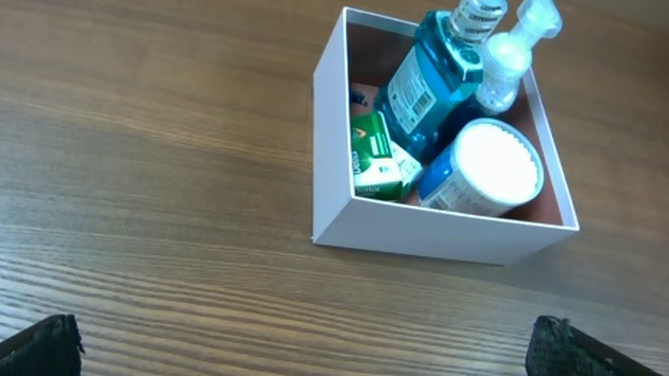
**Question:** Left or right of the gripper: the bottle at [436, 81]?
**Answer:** right

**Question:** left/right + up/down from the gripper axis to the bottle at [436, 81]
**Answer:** right 4.1 inches, then down 1.0 inches

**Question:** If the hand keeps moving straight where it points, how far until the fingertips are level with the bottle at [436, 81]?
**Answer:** 11.8 inches

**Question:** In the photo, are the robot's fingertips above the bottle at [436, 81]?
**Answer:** no

